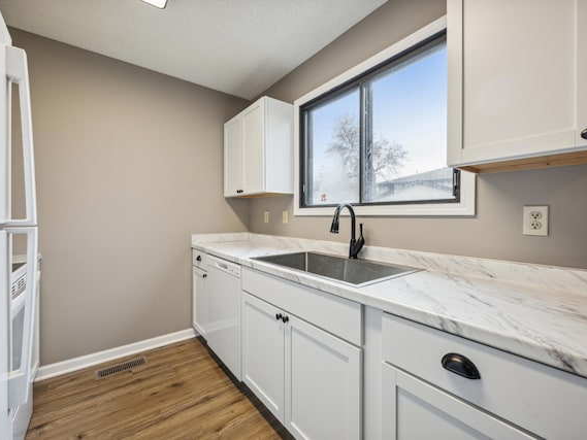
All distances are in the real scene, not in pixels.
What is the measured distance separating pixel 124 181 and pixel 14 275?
1196mm

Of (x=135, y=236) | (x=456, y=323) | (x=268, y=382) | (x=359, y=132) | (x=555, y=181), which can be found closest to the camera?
(x=456, y=323)

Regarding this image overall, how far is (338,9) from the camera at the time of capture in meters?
1.69

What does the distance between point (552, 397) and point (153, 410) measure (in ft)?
6.18

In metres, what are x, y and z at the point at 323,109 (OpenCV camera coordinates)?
(0.24, -0.90, 2.20)

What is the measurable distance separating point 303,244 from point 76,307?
183 centimetres

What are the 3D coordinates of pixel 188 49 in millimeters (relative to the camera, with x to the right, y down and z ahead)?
(-829, -1332, 2051)

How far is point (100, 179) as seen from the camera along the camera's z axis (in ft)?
6.88

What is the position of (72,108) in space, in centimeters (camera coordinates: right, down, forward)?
(-171, -86, 198)

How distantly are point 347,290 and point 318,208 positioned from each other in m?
1.15

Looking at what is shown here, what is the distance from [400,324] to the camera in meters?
0.87

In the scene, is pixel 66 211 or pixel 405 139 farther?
pixel 66 211

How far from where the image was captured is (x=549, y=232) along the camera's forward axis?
3.60 feet

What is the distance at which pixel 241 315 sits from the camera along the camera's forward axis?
1680 mm

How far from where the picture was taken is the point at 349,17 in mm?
1762

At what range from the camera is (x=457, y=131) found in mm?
1047

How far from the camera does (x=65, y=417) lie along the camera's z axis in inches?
59.3

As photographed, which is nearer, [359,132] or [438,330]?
[438,330]

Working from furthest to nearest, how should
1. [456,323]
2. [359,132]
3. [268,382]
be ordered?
1. [359,132]
2. [268,382]
3. [456,323]

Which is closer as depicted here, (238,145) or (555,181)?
(555,181)

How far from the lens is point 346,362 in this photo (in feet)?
3.44

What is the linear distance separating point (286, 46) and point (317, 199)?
120 centimetres

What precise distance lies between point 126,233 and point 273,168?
1374mm
